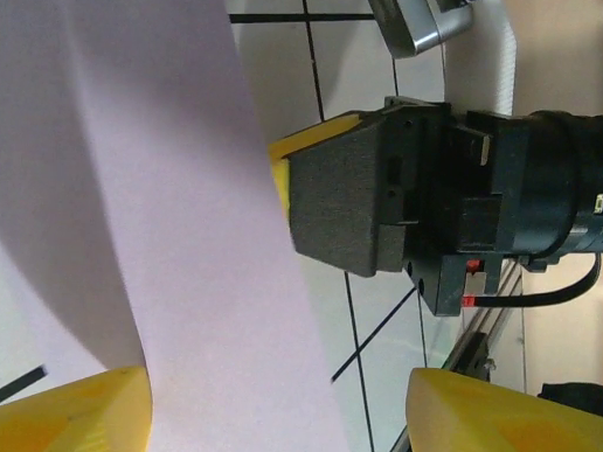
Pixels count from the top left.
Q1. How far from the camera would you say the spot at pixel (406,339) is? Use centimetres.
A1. Close to 35.9 cm.

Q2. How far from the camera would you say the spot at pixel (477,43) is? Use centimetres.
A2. Close to 16.4 cm.

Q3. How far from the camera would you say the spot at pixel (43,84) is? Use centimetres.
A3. Close to 13.2 cm.

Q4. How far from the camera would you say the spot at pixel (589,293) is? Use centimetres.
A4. Close to 65.2 cm.

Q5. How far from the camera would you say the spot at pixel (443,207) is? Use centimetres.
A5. Close to 16.2 cm.

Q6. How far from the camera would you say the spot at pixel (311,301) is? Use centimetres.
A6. Close to 25.2 cm.

